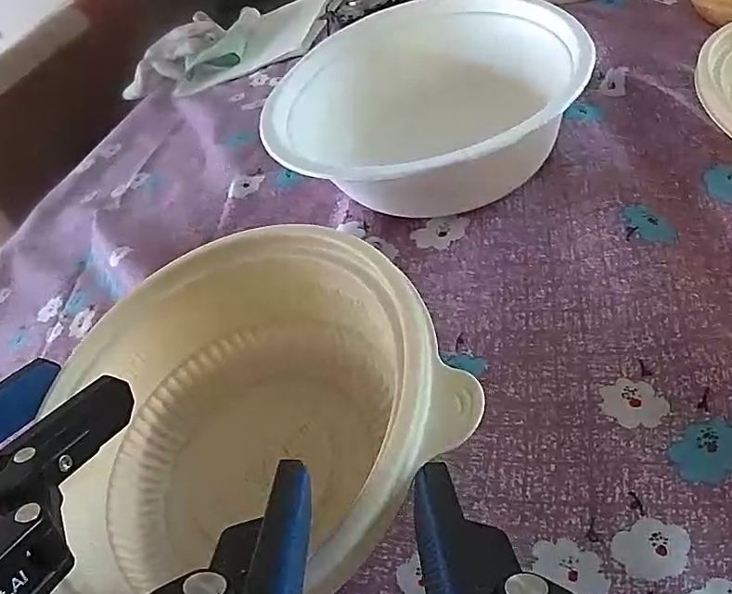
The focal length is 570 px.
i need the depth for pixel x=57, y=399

Approximately 18.7 cm.

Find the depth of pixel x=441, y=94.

Approximately 28.8 cm.

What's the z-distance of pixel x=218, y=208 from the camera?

Approximately 34.0 cm.

